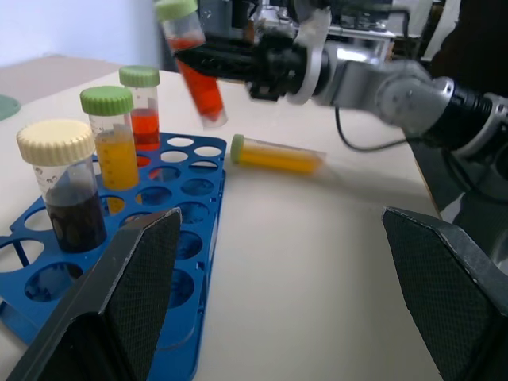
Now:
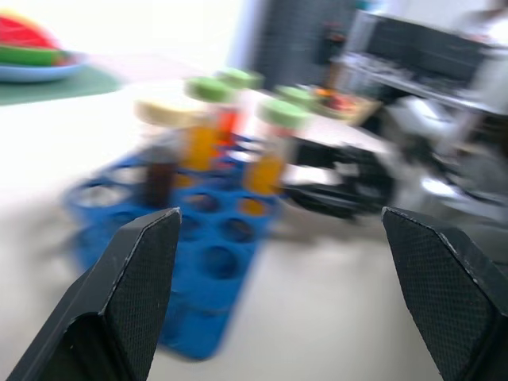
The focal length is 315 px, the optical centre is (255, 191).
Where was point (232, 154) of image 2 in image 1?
[164, 157]
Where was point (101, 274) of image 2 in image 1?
on the gripper
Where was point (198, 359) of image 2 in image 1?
out of view
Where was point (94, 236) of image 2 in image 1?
[20, 306]
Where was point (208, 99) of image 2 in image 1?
[112, 110]
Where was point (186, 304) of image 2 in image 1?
hidden
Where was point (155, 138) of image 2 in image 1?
[56, 177]
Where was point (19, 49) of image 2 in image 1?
out of view
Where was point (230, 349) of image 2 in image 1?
[207, 372]
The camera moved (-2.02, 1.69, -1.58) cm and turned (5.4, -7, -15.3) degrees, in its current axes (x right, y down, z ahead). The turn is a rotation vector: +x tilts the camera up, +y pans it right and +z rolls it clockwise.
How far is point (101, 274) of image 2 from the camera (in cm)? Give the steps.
Match in image 1: it moves with the camera, so can't triangulate
Depth ≈ 6.3 cm
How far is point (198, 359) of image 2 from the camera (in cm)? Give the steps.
Match in image 1: out of view, so can't triangulate
Depth ≈ 17.8 cm
